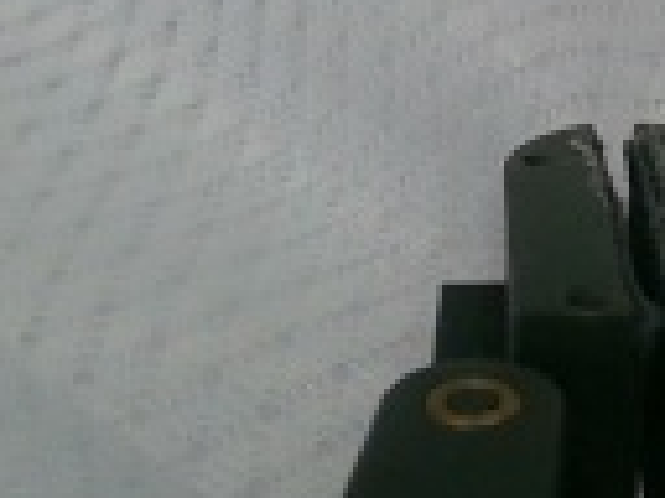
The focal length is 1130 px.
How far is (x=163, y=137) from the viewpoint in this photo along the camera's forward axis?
0.439 ft

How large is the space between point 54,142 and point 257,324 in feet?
0.129

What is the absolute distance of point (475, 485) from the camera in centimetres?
6.3

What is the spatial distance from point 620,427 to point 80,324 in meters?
0.065

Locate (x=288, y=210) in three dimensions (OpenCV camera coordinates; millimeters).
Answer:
(-4, -4, 122)

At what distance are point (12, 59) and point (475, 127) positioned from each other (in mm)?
64

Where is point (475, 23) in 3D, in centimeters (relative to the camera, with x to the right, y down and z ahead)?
(1.6, -2.5, 12.3)

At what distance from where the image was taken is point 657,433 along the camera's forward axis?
0.079 meters

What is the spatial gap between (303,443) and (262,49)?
50 millimetres

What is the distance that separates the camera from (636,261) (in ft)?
0.283

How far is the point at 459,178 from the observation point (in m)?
0.116

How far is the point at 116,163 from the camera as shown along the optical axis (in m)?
0.134

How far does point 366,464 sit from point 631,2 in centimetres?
7.8

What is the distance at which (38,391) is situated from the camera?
0.395 feet

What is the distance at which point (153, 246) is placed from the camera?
0.125 metres

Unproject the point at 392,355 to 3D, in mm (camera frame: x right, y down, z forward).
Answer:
(6, 10, 108)

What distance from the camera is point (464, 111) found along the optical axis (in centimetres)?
11.9
